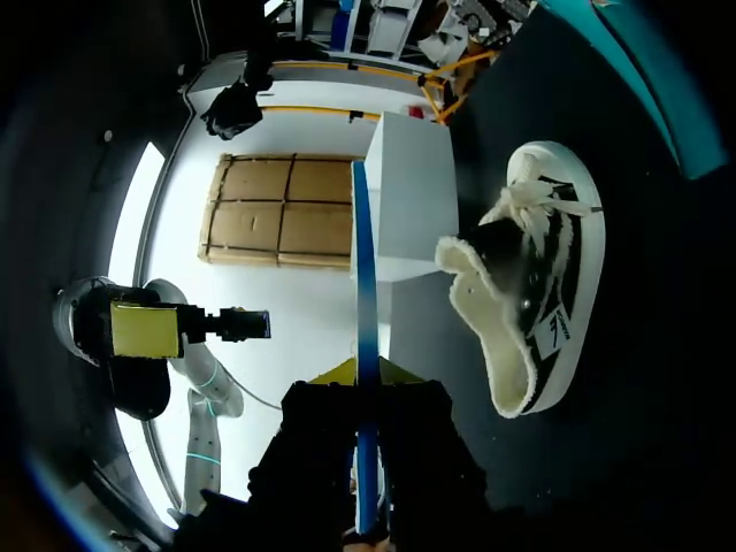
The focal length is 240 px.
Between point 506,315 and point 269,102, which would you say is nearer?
point 506,315

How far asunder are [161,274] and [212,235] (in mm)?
618

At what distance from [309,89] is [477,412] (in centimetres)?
229.1

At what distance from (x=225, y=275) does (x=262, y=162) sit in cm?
84.2

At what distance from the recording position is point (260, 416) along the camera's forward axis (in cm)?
136.1

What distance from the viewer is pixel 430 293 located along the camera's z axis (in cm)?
48.6

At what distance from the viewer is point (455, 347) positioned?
14.42 inches

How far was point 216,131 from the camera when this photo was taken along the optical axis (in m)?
1.128

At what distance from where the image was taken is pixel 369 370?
0.282ft

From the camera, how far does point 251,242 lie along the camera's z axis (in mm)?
1418

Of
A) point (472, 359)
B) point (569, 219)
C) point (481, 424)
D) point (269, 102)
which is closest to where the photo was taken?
point (569, 219)

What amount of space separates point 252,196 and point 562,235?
1.687m

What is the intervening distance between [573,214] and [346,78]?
84.86 inches

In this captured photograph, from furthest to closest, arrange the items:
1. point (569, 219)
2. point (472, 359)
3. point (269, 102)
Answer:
point (269, 102), point (472, 359), point (569, 219)

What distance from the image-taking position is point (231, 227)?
1.411 m

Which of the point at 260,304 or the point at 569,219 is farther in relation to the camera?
the point at 260,304

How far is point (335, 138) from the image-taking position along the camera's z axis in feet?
5.604

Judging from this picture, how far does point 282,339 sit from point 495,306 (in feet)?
4.954

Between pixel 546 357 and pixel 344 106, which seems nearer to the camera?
pixel 546 357

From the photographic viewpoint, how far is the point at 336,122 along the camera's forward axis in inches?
68.16

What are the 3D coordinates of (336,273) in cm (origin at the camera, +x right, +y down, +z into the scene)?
(-20.9, 0.5, 159.1)

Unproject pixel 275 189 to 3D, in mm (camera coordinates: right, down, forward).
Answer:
(-623, -560, 1483)

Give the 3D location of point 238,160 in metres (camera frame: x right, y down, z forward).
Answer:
(-0.964, -0.834, 1.484)
